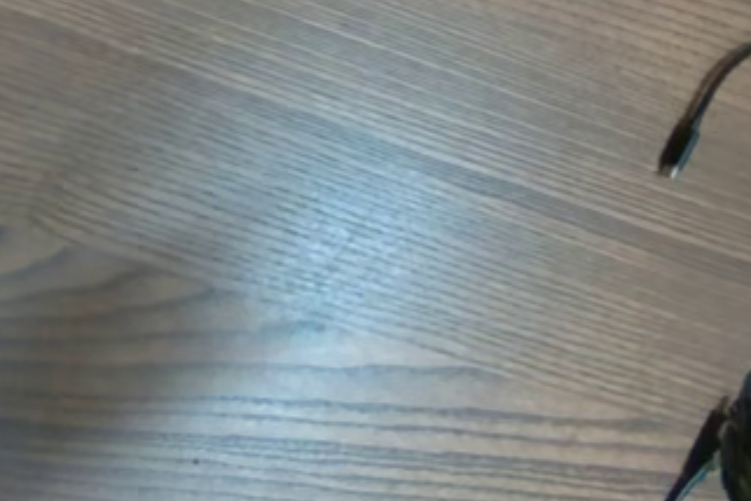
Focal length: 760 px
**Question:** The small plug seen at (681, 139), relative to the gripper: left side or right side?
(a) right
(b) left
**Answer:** a

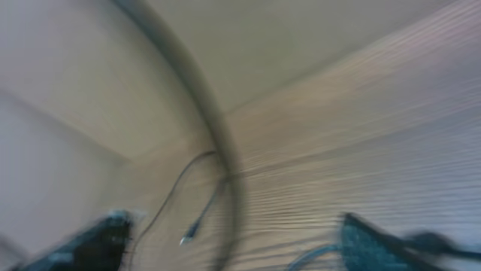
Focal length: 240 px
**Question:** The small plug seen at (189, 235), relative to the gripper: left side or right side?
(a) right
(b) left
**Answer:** b

